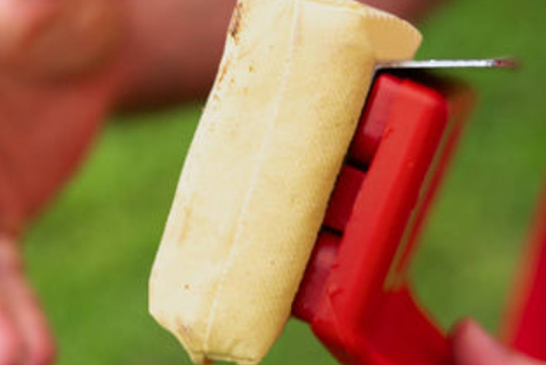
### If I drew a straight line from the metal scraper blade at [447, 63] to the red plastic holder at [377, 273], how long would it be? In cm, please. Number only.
5.5

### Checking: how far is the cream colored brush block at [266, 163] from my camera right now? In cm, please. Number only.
42.2

